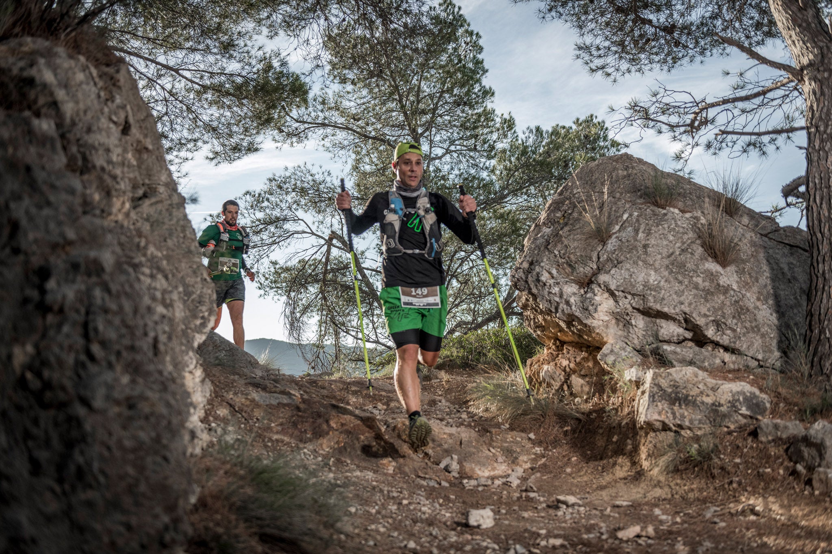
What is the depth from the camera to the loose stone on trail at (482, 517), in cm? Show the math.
Edges: (467, 518), (493, 518)
Real span parallel to the image plane ≈ 17.2 cm
Apparent span = 493 - 467 = 26 px
Focal length ≈ 550 px
Distance = focal length × real span / apparent span = 550 × 17.2 / 26 = 363.8 cm
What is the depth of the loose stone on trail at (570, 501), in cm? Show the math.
Edges: (555, 500), (581, 501)
Real span parallel to the image plane ≈ 18.7 cm
Apparent span = √((581 - 555)² + (501 - 500)²) = 26 px
Distance = focal length × real span / apparent span = 550 × 18.7 / 26 = 395.6 cm
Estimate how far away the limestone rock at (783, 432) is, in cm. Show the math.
Edges: (756, 429), (804, 429)
Real span parallel to the image plane ≈ 35.4 cm
Apparent span = 804 - 756 = 48 px
Distance = focal length × real span / apparent span = 550 × 35.4 / 48 = 405.6 cm
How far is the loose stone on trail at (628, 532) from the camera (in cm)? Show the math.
Edges: (616, 537), (641, 528)
Real span parallel to the image plane ≈ 16.0 cm
Apparent span = √((641 - 616)² + (537 - 528)²) = 27 px
Distance = focal length × real span / apparent span = 550 × 16.0 / 27 = 325.9 cm
